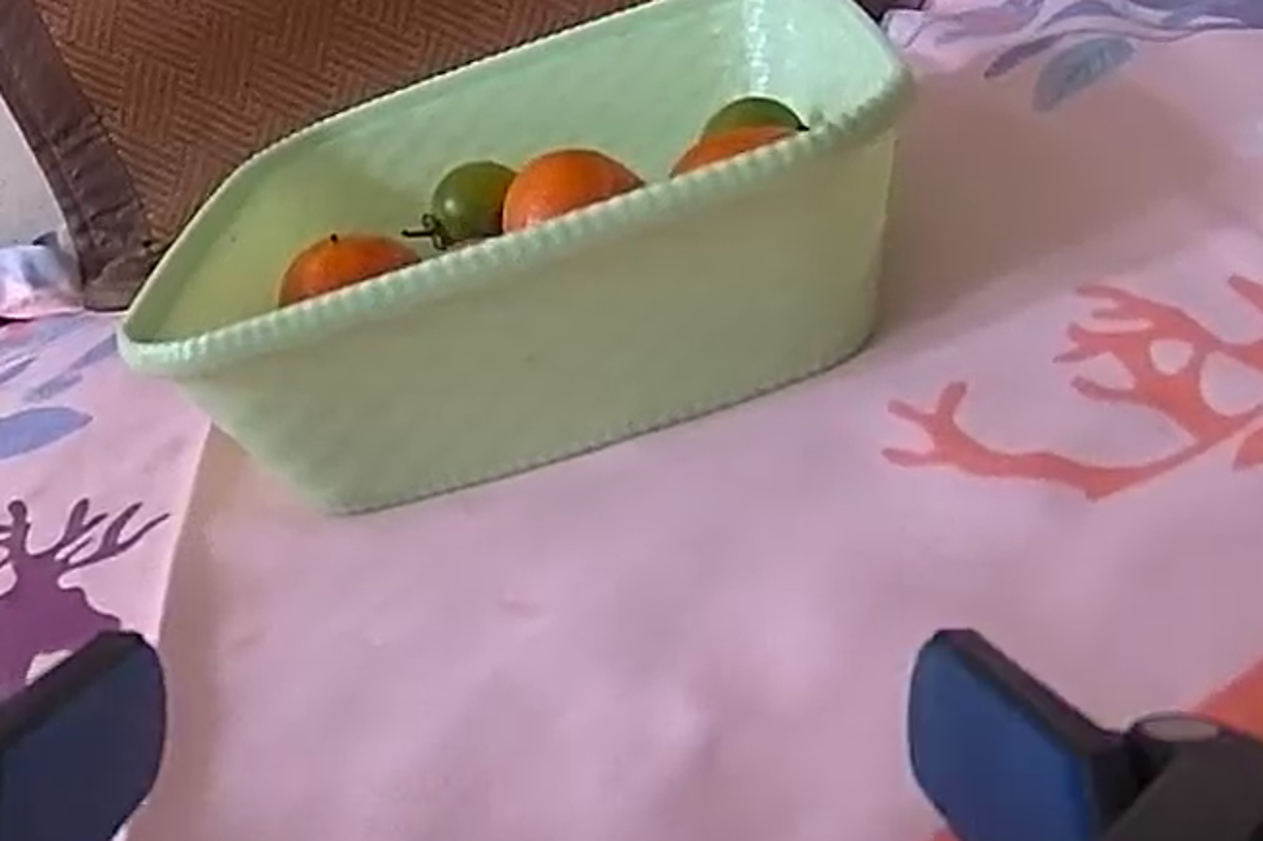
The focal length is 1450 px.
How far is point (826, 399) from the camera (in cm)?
26.9
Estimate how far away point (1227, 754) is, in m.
0.088
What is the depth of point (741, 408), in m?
0.279
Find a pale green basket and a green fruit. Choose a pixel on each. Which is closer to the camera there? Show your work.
Pale green basket: at (654, 306), depth ≈ 26.3 cm
Green fruit: at (461, 184), depth ≈ 39.1 cm
Compare the depths: 26.3 < 39.1
Closer to the camera: pale green basket
